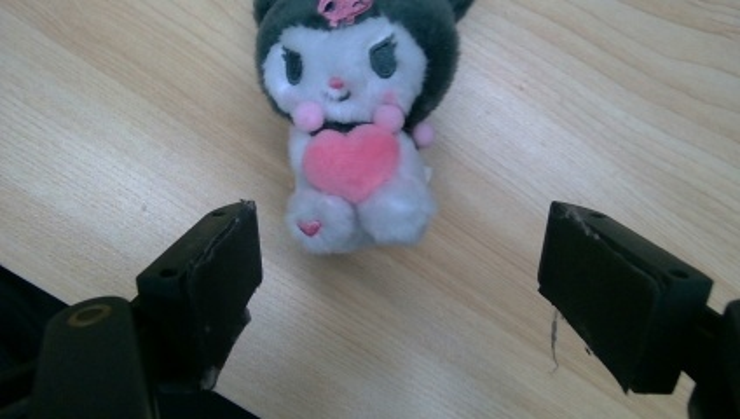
width of the pink felt heart at 349,161, in inches? Number only.
1.1
What's the distance from my viewpoint to the small plush toy at 358,56, in inches? Number only.
4.7
